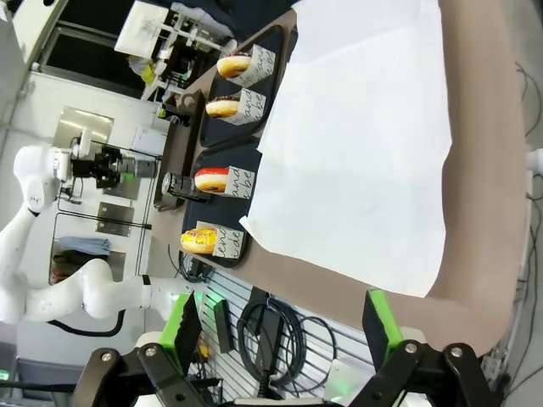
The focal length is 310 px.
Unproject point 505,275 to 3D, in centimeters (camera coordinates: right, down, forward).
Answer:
(21.6, 5.7, 21.8)

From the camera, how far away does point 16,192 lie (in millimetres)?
2794

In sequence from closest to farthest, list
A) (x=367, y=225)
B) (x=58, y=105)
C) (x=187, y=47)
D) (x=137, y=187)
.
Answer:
(x=367, y=225), (x=187, y=47), (x=58, y=105), (x=137, y=187)

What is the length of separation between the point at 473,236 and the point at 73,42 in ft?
13.44

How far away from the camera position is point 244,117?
0.58 metres

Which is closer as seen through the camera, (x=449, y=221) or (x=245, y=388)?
(x=449, y=221)

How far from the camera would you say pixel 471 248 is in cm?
25.2

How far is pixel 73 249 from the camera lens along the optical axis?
329.5 centimetres

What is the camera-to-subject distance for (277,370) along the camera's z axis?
0.64m

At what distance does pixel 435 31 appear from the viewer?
0.28m

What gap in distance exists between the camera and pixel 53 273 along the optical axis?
10.375 feet

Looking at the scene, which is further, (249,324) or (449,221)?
(249,324)

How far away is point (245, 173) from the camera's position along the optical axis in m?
0.55

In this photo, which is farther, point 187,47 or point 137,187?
point 137,187

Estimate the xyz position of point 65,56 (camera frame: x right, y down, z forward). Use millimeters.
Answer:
(-2377, -1853, 2771)

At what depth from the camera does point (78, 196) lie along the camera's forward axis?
10.843 ft

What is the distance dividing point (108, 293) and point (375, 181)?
2.678 ft

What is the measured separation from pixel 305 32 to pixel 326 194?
0.30m

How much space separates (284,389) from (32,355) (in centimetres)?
406.3

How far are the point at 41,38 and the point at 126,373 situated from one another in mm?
4113

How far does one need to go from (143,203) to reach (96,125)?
1147 mm

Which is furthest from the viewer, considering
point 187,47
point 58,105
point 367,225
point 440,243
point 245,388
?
point 58,105

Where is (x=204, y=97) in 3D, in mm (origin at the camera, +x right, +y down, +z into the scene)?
(-181, -338, 849)
